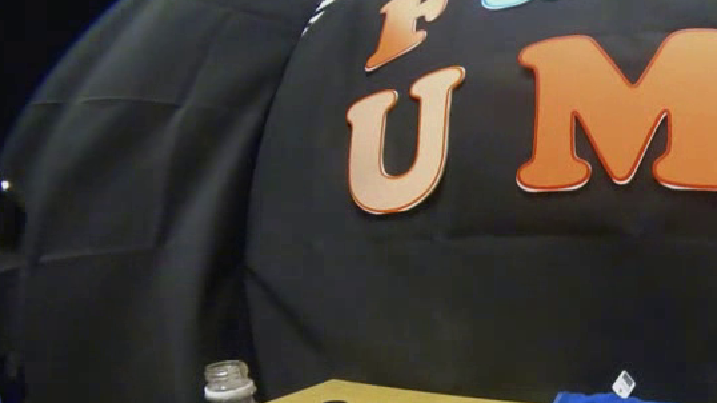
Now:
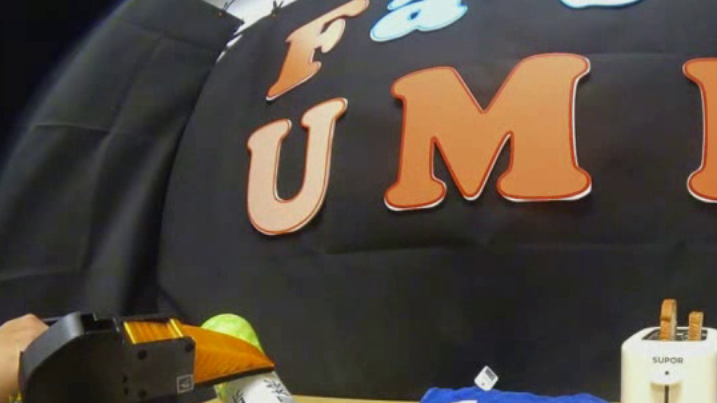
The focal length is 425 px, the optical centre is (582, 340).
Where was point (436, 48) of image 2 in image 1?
[563, 18]
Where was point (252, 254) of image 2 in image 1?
[356, 234]
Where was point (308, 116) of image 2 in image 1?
[418, 86]
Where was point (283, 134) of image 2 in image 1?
[388, 105]
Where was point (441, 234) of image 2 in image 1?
[584, 221]
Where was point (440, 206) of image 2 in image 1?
[584, 189]
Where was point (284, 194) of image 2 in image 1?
[393, 169]
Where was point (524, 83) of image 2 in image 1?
[677, 58]
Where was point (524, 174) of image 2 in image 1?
[684, 158]
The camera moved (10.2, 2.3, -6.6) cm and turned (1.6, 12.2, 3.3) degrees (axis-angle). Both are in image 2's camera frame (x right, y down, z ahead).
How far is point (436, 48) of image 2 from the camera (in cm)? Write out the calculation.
Match in image 1: (563, 18)
Lens distortion: too large to triangulate
Depth: about 59.3 cm
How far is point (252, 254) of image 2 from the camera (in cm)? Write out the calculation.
Match in image 1: (356, 234)
Lens distortion: too large to triangulate
Depth: about 69.1 cm
